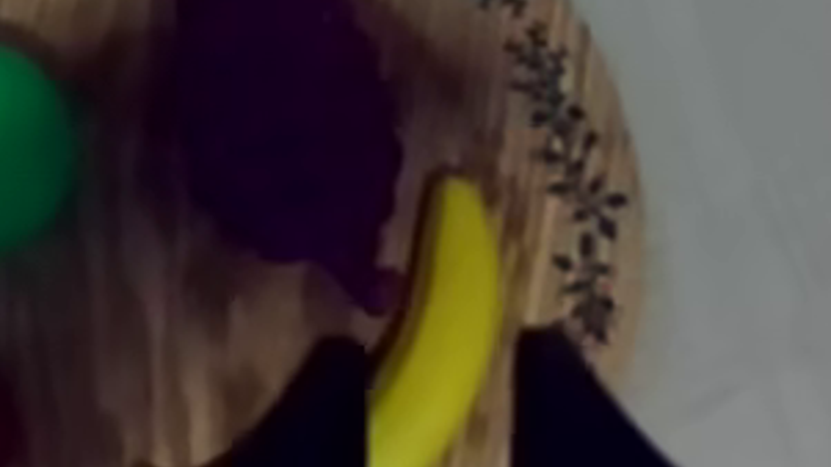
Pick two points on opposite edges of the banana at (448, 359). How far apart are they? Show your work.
True size ~ 3.0 cm
Edges: (393, 342), (488, 372)
Size in pixels = sqrt((488 - 393)**2 + (372 - 342)**2) = 100 px
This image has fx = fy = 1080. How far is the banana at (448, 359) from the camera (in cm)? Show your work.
Depth = focal length * true size / size in pixels = 1080 * 3.0 / 100 = 32.4 cm
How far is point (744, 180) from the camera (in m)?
0.387
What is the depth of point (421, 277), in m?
0.329
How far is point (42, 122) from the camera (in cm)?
27.6
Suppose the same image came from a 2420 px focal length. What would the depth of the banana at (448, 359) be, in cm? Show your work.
Depth = focal length * true size / size in pixels = 2420 * 3.0 / 100 = 72.6 cm
